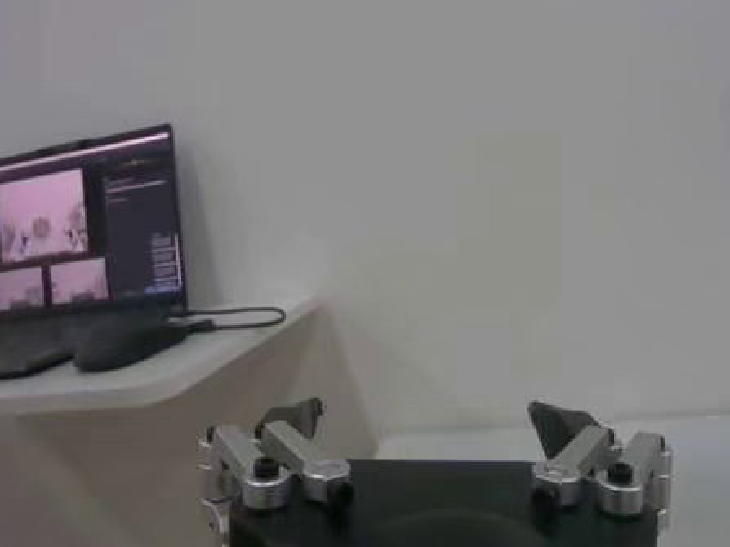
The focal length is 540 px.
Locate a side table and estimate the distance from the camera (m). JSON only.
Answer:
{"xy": [95, 384], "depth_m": 0.431}

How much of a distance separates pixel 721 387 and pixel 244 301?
62.4 centimetres

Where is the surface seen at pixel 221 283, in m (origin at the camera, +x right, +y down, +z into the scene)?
(-0.198, 0.014, 0.766)

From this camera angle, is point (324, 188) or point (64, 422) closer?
point (324, 188)

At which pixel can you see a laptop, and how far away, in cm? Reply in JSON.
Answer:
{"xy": [75, 237], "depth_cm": 77.5}

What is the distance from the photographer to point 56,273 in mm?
784

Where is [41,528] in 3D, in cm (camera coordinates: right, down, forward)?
(-51.6, 40.8, 89.2)

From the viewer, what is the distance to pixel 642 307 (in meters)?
0.63

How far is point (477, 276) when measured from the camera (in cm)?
67.6

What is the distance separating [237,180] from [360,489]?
24.86 inches

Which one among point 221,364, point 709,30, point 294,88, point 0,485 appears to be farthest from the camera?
point 0,485

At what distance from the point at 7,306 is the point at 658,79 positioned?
36.34 inches

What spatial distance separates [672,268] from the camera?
61.6cm

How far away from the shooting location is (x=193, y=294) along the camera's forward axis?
30.60 inches

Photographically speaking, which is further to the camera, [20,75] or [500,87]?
[20,75]

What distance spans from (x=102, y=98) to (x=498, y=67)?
1.798 ft

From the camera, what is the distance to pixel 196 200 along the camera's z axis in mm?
762

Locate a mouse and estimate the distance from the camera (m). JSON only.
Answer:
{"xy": [128, 343], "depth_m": 0.486}

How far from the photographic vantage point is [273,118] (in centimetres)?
72.2

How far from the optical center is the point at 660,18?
1.940 ft
